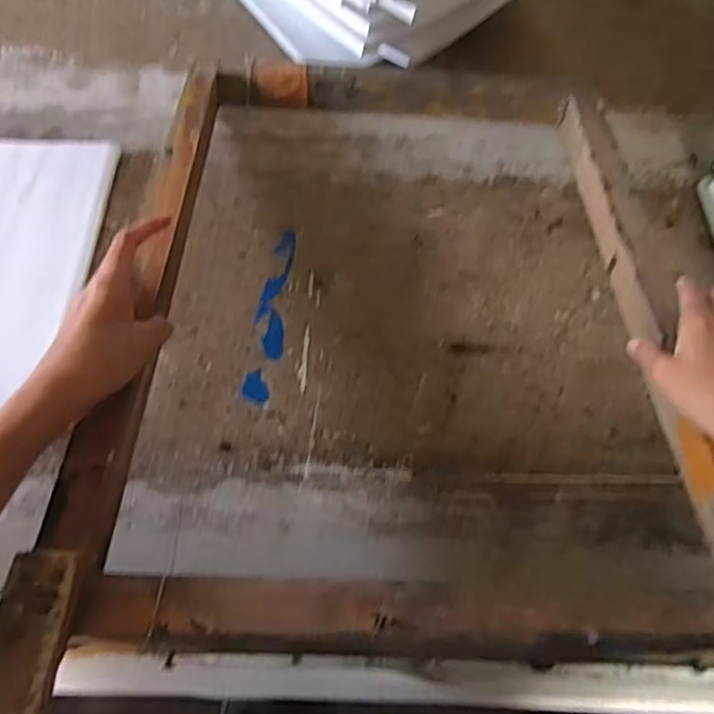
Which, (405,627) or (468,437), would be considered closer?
(405,627)

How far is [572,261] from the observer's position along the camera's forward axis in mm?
570

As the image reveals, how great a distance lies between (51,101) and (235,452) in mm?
406

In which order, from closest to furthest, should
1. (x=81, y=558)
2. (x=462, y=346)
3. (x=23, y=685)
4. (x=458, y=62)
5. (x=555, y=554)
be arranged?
(x=23, y=685)
(x=81, y=558)
(x=555, y=554)
(x=462, y=346)
(x=458, y=62)

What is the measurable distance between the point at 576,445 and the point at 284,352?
0.768 feet

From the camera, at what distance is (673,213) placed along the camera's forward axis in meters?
0.596

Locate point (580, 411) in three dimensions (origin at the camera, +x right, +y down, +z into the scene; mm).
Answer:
(173, 38, 513)

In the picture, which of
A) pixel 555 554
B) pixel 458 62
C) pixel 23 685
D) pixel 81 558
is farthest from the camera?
pixel 458 62

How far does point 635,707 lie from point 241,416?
31.4 cm

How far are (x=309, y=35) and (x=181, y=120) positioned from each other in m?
0.188

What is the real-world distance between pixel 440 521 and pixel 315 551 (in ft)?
0.290

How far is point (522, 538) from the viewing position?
0.477 m

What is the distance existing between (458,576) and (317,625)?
0.152m

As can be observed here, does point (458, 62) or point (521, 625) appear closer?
point (521, 625)

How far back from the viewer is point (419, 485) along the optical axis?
48.8cm

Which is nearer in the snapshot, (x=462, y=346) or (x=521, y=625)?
(x=521, y=625)

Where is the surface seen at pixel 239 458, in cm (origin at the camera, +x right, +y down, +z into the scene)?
(-8.4, 6.8, 48.6)

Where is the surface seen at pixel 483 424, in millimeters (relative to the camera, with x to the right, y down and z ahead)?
(96, 46, 507)

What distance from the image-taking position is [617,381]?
0.524 metres

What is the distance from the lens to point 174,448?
1.590ft

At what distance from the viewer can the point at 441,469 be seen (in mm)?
494

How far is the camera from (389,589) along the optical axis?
1.143 feet

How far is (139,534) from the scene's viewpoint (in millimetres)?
460
